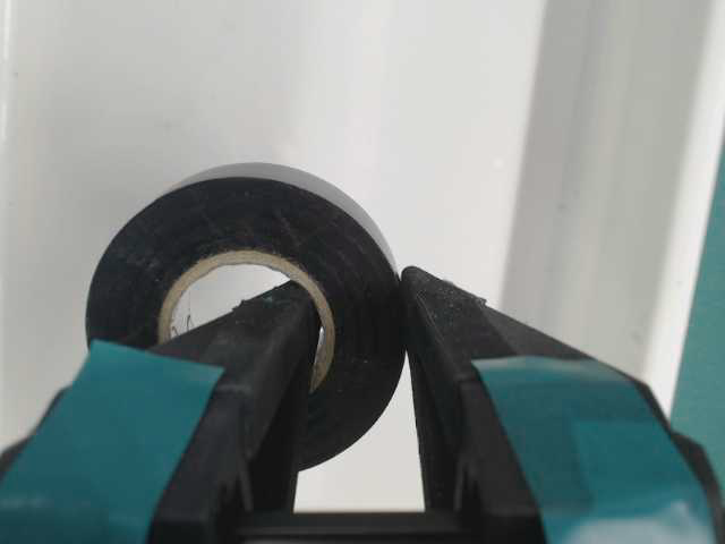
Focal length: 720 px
what is distance of the surface at <114, 57> to the camera
Reply in plain English.
=> Approximately 21.4 centimetres.
For this image, determine the depth of the white case at <341, 101>. Reply in plain English.
=> Its depth is about 21.2 centimetres.
Distance of the surface at <334, 67> from the lens? Reply in plain English.
=> 21.1 centimetres or so.
For this photo, is the surface at <696, 134> or the surface at <399, 31> closer to the camera? Reply in plain English.
=> The surface at <696, 134> is in front.
The surface at <73, 59> is how far from the camera? Reply in plain English.
=> Roughly 21.4 centimetres from the viewpoint.
Which sits further from the lens, the surface at <694, 138> or the surface at <598, 88>? Reply in plain English.
=> The surface at <598, 88> is more distant.
